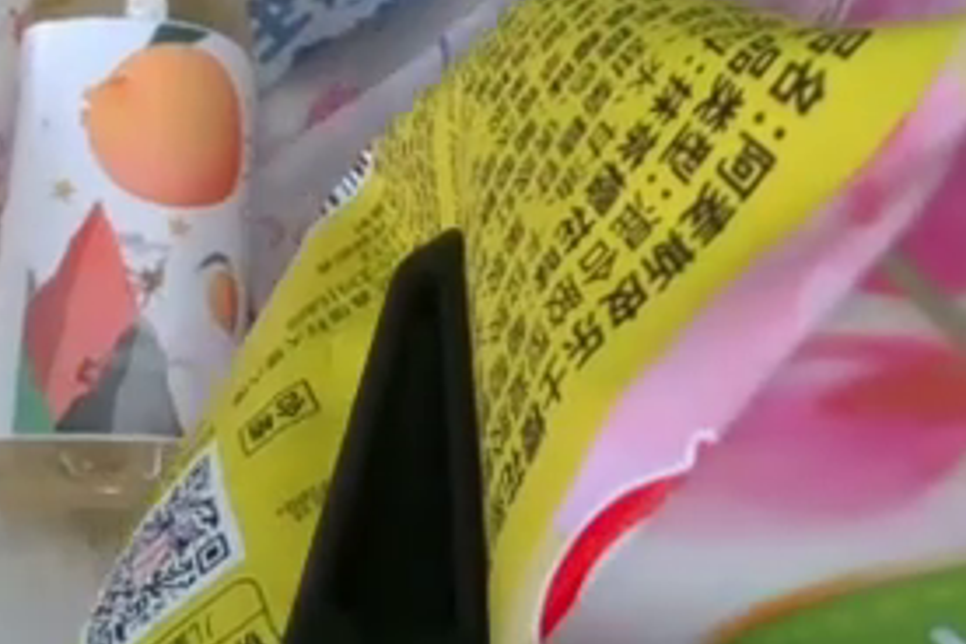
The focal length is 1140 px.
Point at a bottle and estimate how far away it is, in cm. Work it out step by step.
Pixel: (120, 309)
Opposite edges: (7, 184), (238, 203)
Size in pixels = √((238 - 7)² + (203 - 184)²) = 232 px
Physical size ≈ 5.6 cm
Distance = focal length · physical size / size in pixels = 1140 · 5.6 / 232 = 27.5 cm
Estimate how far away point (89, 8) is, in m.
0.29
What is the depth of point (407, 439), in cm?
9.1
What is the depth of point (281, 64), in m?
0.33
